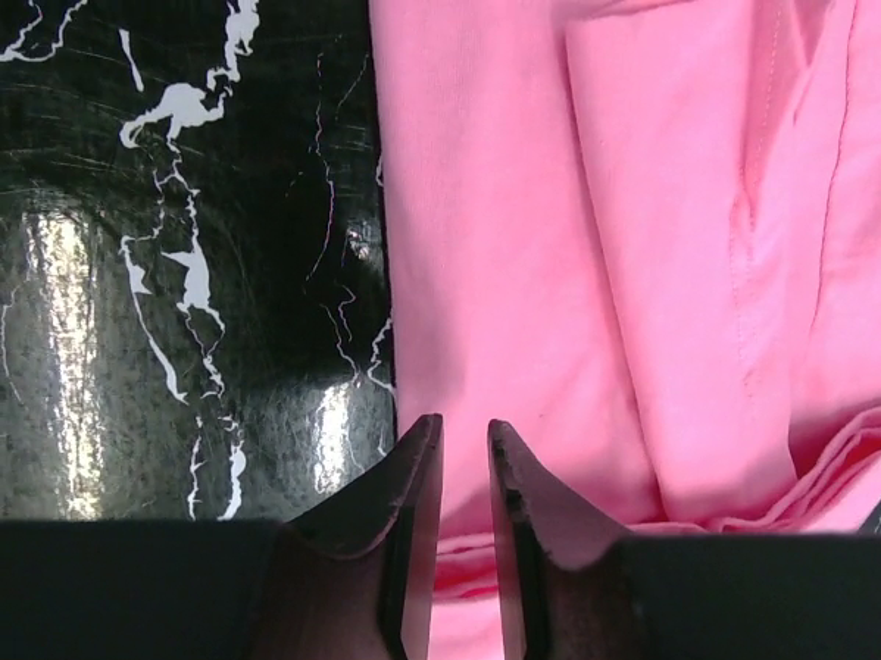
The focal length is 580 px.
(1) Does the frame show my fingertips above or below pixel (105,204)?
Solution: In the frame, the fingertips are below pixel (105,204).
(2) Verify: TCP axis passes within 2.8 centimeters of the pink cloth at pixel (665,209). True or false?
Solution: False.
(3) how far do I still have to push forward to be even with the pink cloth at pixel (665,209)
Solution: 6.0 centimeters in the pointing direction.
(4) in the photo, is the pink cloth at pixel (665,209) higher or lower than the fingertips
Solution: The pink cloth at pixel (665,209) is higher in the photo.
